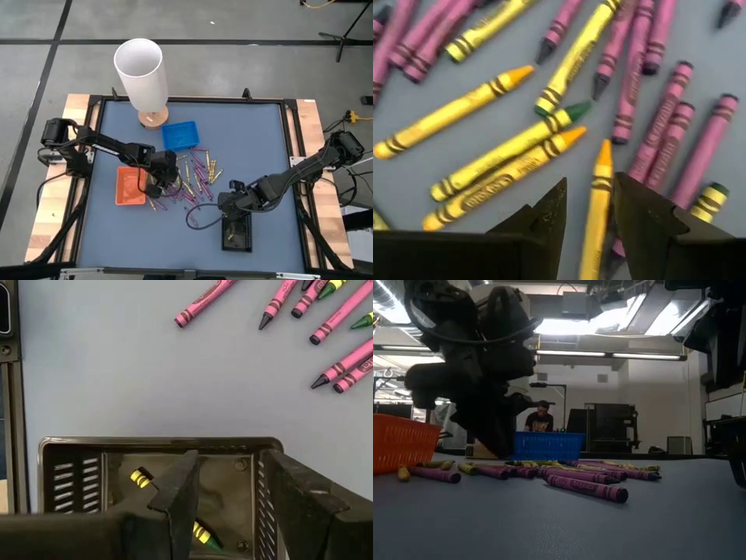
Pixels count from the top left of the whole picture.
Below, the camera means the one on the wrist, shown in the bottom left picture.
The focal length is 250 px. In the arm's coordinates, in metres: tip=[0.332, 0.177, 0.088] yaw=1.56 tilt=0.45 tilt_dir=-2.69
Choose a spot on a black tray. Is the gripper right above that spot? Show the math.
Black tray: at (65, 445)
Where the gripper would land: (245, 451)
Offset right in the picture ≈ -0.118 m
Offset up in the picture ≈ 0.003 m
Picture right, in the arm's axes = (cos(yaw), sin(yaw)) = (cos(1.56), sin(1.56)) = (0.011, 1.000)
Picture up, in the arm's axes = (-sin(yaw), cos(yaw)) = (-1.000, 0.011)
Move = offset right × picture right + offset up × picture up = -0.118 × (0.011, 1.000) + 0.003 × (-1.000, 0.011) = (-0.004, -0.118) m
New position = tip + move = (0.332, 0.177) + (-0.004, -0.118) = (0.328, 0.059) m
Length of the move = √((-0.004)² + (-0.118)²) = 0.118 m
Lined up (within 0.02 m)? 0.118 ≥ 0.02, so no
